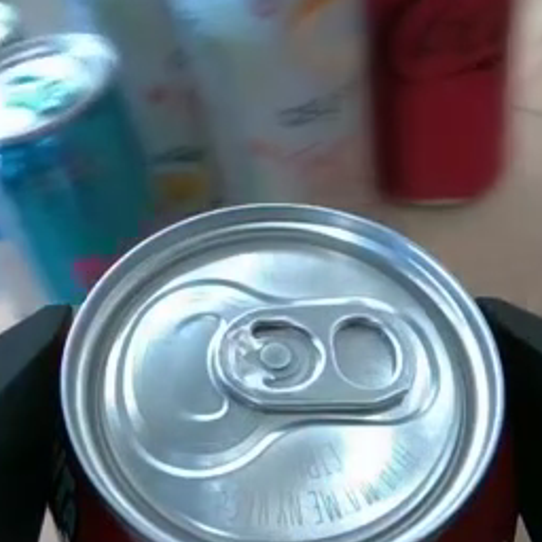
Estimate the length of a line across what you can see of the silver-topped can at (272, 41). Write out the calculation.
Physical size: about 5.4 cm
Opposite edges: (187, 50), (362, 32)
Size in the image = sqrt((362 - 187)^2 + (50 - 32)^2) = 176 px
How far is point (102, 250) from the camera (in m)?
0.21
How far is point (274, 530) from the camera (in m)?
0.07
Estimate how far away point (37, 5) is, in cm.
296.5
